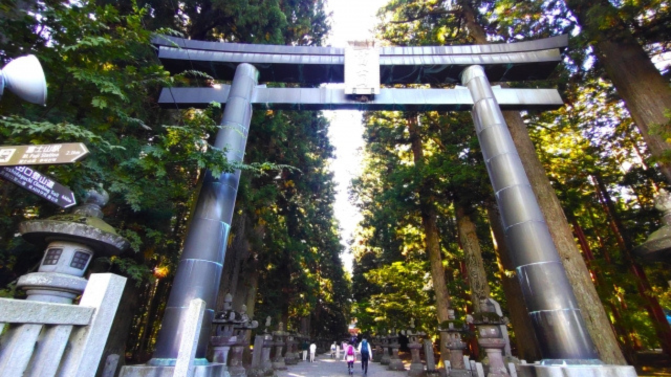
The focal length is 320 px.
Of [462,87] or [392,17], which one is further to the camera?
[392,17]

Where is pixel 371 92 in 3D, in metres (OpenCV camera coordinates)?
(0.76, -2.02, 6.62)

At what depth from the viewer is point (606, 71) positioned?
7.20 metres

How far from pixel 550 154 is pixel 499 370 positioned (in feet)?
29.8

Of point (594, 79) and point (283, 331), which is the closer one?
point (594, 79)

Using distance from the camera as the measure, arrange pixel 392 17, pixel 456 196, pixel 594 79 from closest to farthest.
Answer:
pixel 594 79
pixel 456 196
pixel 392 17

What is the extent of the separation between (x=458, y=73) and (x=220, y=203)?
6020 millimetres

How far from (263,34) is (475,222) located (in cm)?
1112

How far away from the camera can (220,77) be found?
287 inches

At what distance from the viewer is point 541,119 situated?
11.9 m

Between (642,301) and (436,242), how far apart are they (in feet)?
23.2

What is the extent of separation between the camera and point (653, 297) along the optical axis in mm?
11172

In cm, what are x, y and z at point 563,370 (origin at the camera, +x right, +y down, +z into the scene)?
(286, 228, 396)

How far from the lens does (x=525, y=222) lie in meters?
5.13

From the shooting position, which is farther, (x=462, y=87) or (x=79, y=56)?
(x=462, y=87)

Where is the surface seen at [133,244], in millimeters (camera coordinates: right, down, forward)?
(-3243, 904, 5070)

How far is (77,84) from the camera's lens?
4820mm

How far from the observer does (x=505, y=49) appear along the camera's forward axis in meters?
7.14

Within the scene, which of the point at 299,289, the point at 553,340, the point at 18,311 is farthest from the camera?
the point at 299,289

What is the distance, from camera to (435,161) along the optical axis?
11008 millimetres

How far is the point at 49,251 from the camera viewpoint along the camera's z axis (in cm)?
387

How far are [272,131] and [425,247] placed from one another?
1088cm

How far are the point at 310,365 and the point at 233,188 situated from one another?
13.3m
